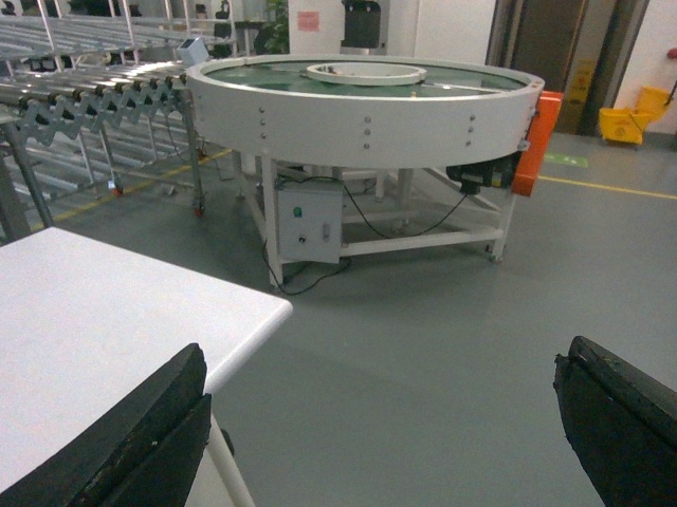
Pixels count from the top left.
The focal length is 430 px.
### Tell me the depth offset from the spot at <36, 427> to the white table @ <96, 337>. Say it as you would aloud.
Ten centimetres.

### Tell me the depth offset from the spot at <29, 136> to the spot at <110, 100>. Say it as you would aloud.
Thirty-two centimetres.

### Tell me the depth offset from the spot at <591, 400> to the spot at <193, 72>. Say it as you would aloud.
One hundred eighty-four centimetres.

